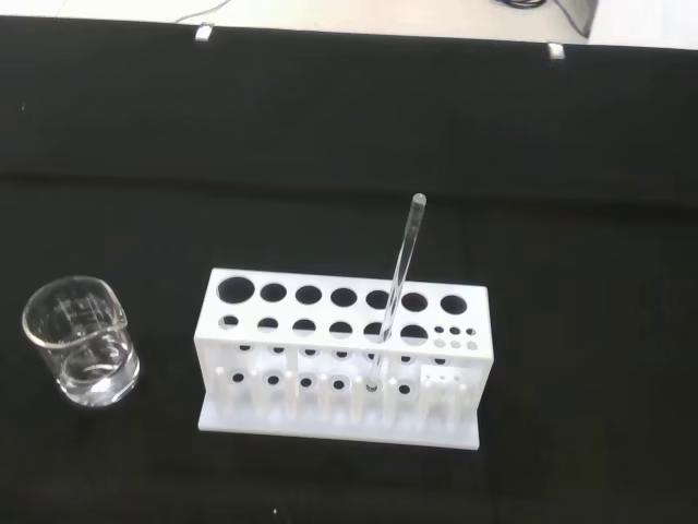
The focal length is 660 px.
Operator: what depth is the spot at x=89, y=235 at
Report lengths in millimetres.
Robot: 692 mm
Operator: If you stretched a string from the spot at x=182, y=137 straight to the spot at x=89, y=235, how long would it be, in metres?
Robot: 0.18 m
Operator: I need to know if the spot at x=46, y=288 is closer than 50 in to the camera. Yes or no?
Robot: yes
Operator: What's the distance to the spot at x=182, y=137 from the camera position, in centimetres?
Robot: 80 cm
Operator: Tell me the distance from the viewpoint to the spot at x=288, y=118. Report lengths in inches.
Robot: 33 in
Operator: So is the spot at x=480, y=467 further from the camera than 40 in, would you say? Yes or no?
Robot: no
